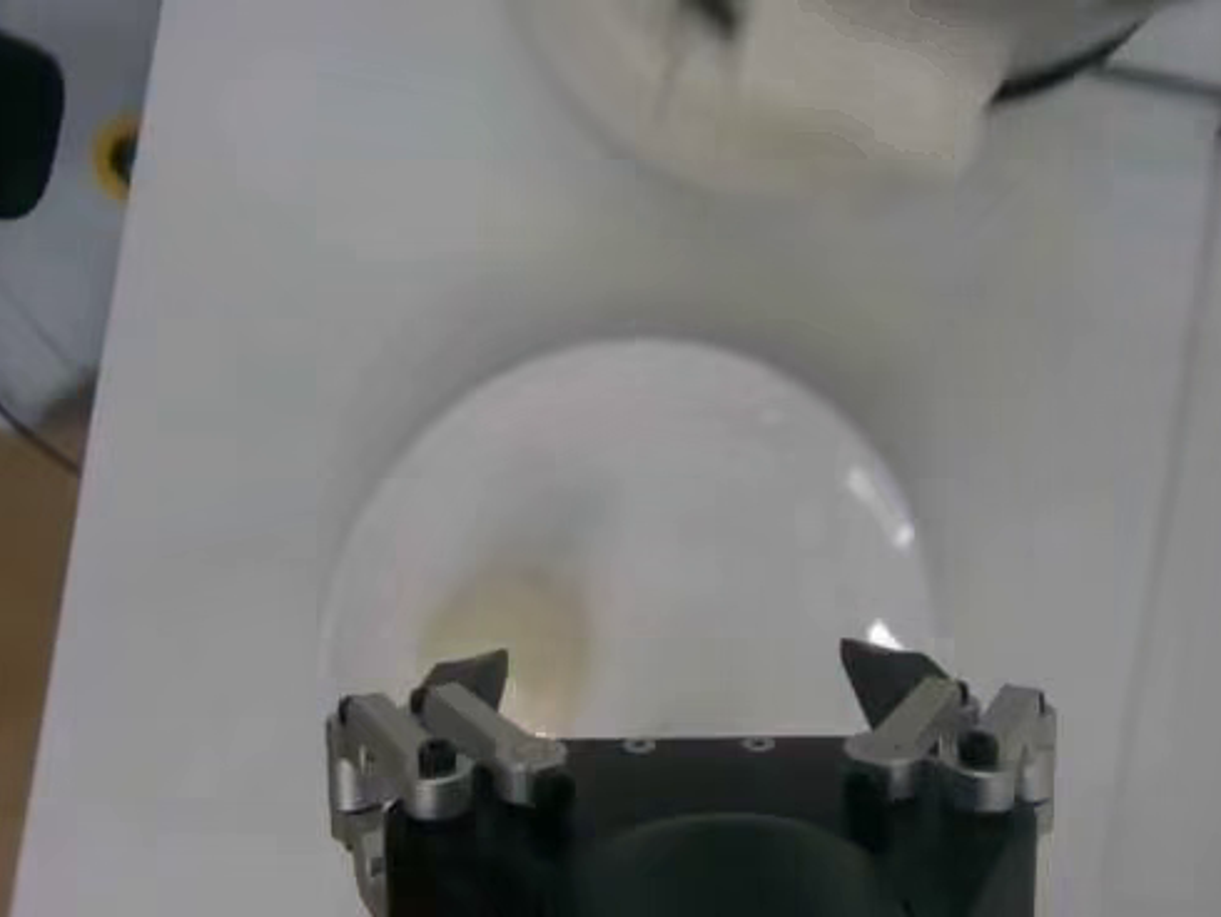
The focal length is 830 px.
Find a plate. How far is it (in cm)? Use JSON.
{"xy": [661, 472], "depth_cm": 41.5}
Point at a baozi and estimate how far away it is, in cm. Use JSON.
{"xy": [499, 624], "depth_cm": 40.2}
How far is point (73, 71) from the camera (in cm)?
80.0
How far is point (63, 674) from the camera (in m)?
0.363
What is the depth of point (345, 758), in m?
0.171
